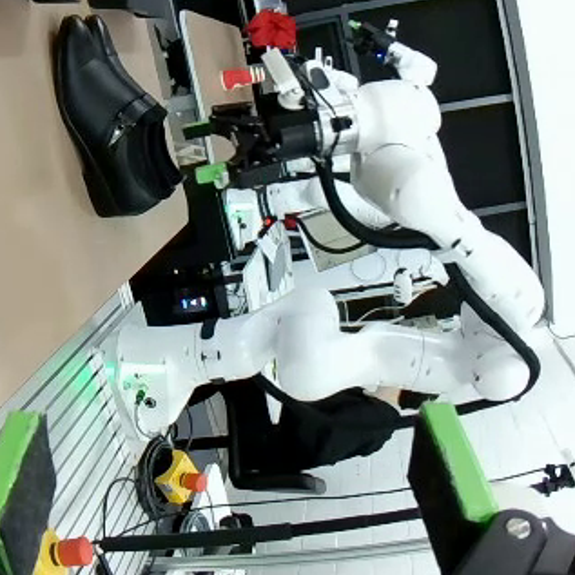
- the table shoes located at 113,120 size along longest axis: 26.7 centimeters
